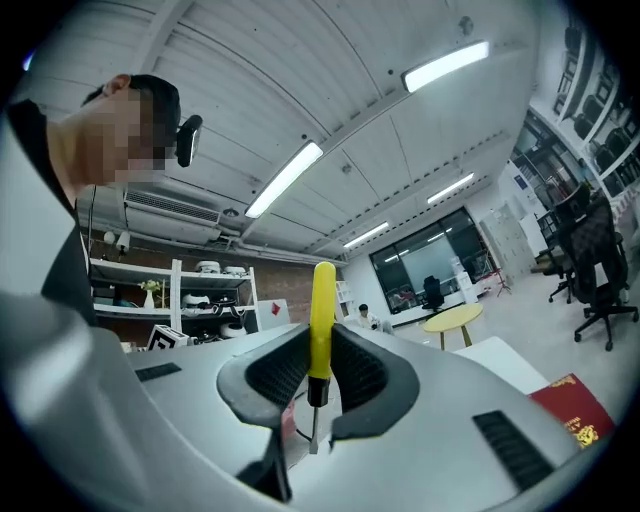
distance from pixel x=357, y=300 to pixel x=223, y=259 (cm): 430
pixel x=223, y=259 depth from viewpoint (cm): 255
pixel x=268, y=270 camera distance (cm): 324
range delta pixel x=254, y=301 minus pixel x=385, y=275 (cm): -293
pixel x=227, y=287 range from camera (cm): 227
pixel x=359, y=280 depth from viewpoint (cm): 522
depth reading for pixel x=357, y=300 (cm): 509
